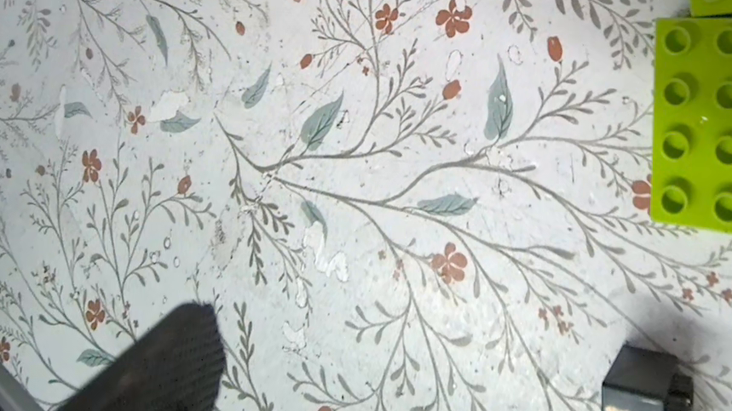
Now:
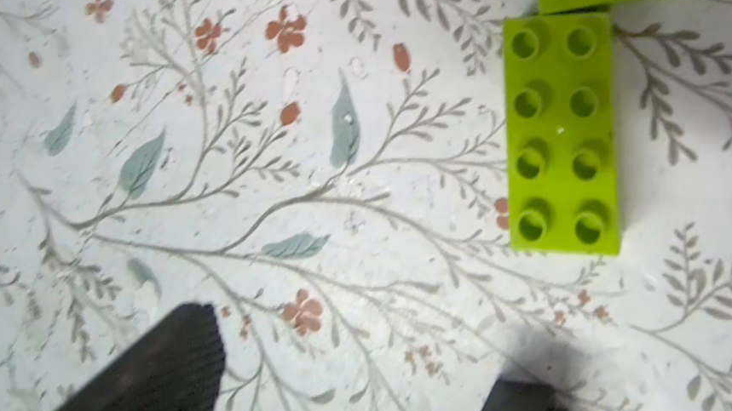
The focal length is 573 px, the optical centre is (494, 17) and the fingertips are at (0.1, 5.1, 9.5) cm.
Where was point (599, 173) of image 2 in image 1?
out of view
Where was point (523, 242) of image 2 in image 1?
[664, 215]
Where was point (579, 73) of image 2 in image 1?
[727, 69]
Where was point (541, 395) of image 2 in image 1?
[666, 363]
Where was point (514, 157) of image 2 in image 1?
[659, 139]
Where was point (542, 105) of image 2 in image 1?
[689, 95]
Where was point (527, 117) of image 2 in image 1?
[675, 105]
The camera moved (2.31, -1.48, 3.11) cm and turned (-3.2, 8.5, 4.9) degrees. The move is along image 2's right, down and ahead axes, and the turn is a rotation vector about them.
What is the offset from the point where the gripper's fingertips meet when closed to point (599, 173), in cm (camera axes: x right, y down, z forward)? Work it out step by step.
Match in image 1: out of view, so can't triangulate
Estimated depth ≈ 15.7 cm
Right of the camera ≈ 2.9 cm
Down from the camera ≈ 4.0 cm
Offset = (right, down, depth) - fingertips = (2.9, 4.0, 15.7) - (0.1, 5.1, 9.5) = (2.8, -1.1, 6.2) cm
Between the fingers? no
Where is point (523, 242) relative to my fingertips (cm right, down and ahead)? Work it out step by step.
Match in image 1: (664, 215)
Lens distortion: small
With the camera's turn undone = (664, 215) rotated by (3.2, -8.5, -4.9) degrees = (587, 163)
Shift in y = 163 - 242 = -79 px
Pixels from centre = 163 - 17 = 146 px
Depth = (focal length × move down - pixels from centre × move ahead) / shift = (573 × (-1.48) - 146 × 3.11) / (-79) = (-848.04 - 454.06) / (-79) = -1302.1 / (-79) = 16.5 cm
Right of the camera ≈ 0.9 cm
Down from the camera ≈ 6.1 cm
Offset = (right, down, depth) - fingertips = (0.9, 6.1, 16.5) - (0.1, 5.1, 9.5) = (0.8, 1.0, 7.0) cm
Between the fingers? no
